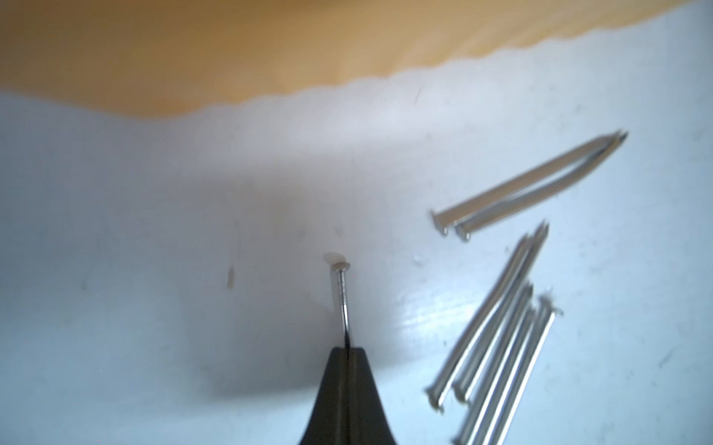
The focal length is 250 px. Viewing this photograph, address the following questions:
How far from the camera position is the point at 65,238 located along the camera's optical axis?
88mm

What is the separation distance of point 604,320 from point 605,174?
5.8 centimetres

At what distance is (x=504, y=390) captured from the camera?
4.21 inches

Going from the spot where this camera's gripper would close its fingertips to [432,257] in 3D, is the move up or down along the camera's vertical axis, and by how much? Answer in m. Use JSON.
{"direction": "up", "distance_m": 0.036}

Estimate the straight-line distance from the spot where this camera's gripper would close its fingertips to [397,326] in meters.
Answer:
0.021

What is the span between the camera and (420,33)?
3.43 inches

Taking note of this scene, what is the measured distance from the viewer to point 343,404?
69mm

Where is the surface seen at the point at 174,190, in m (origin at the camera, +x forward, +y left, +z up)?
(0.089, 0.063, 0.009)

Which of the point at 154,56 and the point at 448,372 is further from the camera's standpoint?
the point at 448,372

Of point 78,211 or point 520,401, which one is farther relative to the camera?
point 520,401

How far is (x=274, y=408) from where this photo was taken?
101 mm

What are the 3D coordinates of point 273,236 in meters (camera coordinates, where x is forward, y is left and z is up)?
(0.093, 0.029, -0.006)

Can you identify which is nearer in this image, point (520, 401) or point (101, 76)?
point (101, 76)

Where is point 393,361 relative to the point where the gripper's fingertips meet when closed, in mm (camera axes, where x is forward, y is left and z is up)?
(7, -17, -5)

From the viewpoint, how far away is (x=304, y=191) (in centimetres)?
9.2

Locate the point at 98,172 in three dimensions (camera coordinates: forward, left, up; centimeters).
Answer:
(8.6, 8.8, 1.5)

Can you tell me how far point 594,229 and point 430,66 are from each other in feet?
0.296

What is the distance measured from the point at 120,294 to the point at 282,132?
0.269 feet

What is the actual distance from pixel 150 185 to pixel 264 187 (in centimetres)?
3.9

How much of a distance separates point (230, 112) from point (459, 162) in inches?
3.30

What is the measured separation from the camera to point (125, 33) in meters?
0.081

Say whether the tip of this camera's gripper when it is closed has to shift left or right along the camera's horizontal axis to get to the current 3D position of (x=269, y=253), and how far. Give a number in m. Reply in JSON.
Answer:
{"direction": "left", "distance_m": 0.032}

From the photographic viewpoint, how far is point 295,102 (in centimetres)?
8.7

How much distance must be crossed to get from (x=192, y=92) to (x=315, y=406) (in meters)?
0.099

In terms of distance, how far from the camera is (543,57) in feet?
0.300
